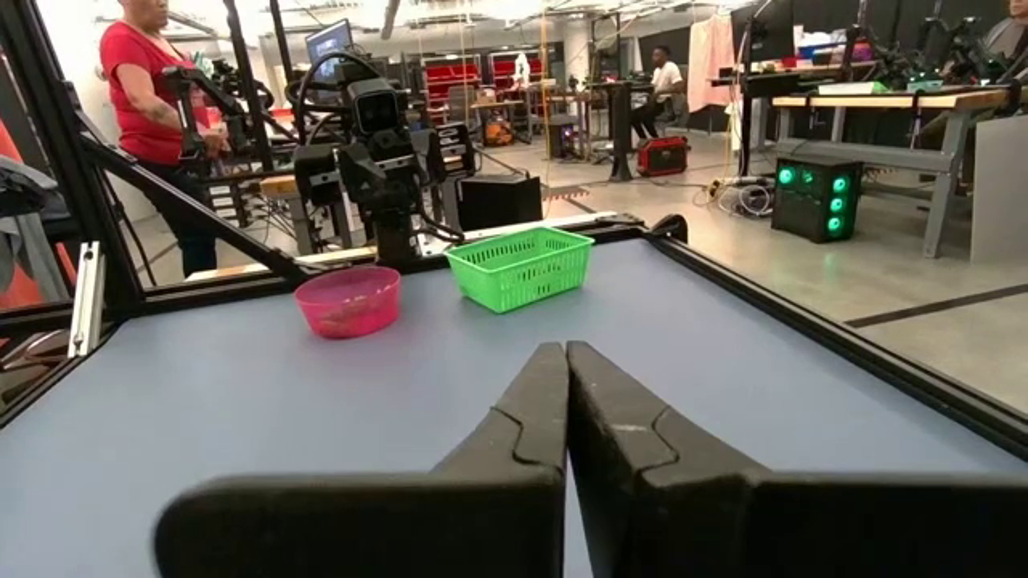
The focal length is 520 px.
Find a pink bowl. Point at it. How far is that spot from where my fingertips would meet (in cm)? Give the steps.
Where the fingertips would meet: at (561, 375), depth: about 10.9 cm
Pink bowl: at (355, 315), depth: about 54.6 cm
Forward = object depth - fingertip depth = 54.6 - 10.9 = 43.7 cm
Right of the fingertips: about -17.3 cm
Down from the fingertips: about 1.2 cm
Straight-line distance = sqrt(forward^2 + right^2 + down^2) = sqrt(43.7^2 + (-17.3)^2 + 1.2^2) = 47.0 cm
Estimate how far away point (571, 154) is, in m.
5.008
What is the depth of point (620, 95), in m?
4.604
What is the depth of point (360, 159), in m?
0.528
